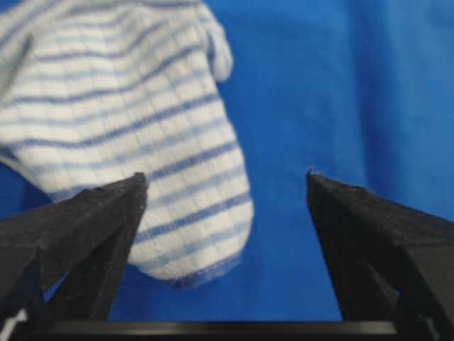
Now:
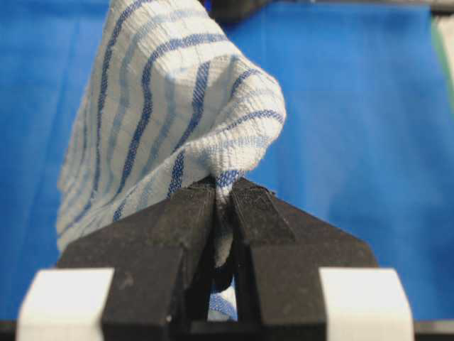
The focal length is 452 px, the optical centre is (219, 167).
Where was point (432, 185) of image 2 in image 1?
out of view
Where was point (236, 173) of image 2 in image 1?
moved
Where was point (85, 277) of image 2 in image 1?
moved
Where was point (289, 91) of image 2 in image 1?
out of view
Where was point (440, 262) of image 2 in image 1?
out of view
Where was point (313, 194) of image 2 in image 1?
out of view
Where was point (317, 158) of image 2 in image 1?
out of view
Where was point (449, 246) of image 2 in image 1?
out of view
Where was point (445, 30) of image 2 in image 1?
out of view
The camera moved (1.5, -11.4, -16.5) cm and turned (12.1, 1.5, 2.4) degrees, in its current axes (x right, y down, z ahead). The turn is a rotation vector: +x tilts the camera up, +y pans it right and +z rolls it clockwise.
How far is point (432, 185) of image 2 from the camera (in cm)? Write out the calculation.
Match in image 1: out of view, so can't triangulate
Depth ≈ 53.7 cm
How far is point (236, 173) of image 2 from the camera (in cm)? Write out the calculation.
Match in image 1: it moved, so can't triangulate
Depth ≈ 13.4 cm
